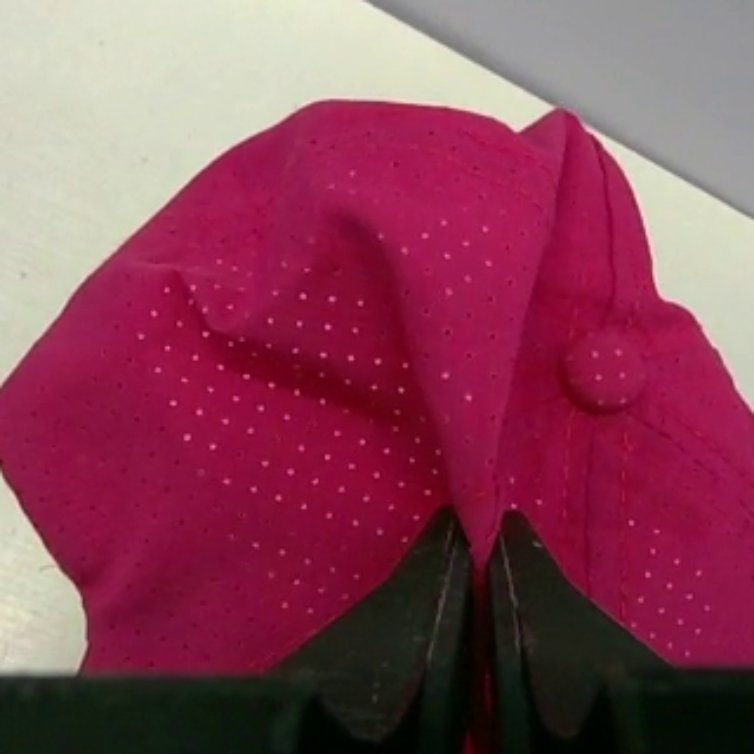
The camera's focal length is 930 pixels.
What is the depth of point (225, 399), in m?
0.15
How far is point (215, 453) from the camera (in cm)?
14.7
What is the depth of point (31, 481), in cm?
15.0
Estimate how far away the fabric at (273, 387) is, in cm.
15.5
